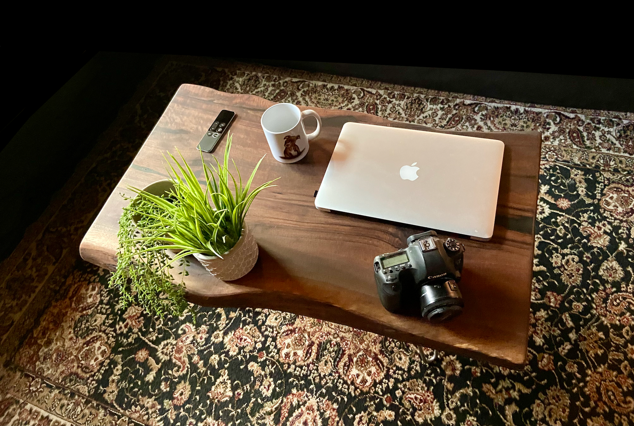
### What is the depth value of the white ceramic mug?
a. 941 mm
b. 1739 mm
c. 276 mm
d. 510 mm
a

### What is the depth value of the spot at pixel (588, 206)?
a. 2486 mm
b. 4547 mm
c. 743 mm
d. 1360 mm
d

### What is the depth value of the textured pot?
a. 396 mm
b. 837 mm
b

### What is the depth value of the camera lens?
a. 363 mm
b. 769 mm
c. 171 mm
b

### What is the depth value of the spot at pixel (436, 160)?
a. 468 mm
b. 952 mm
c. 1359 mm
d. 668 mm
b

